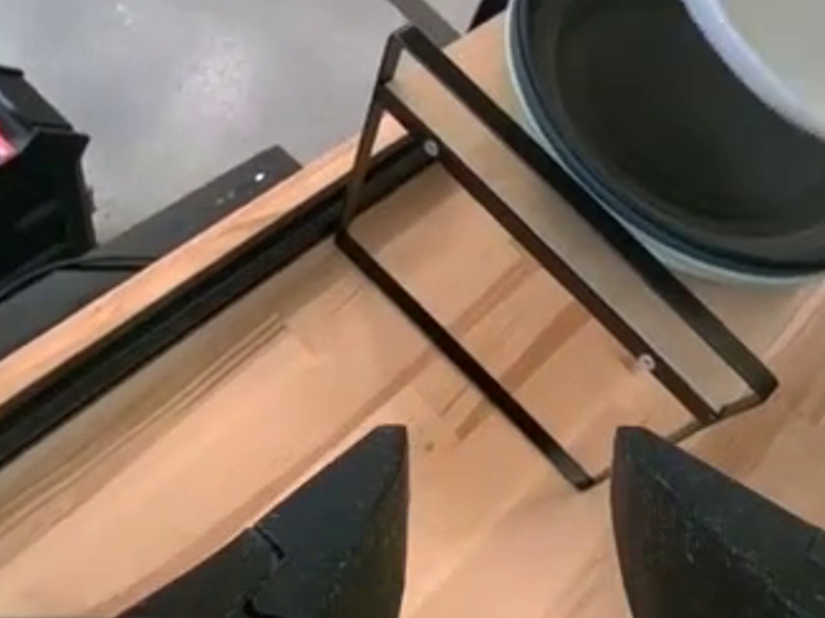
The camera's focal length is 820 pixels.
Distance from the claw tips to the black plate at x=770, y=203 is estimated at 0.283 m.
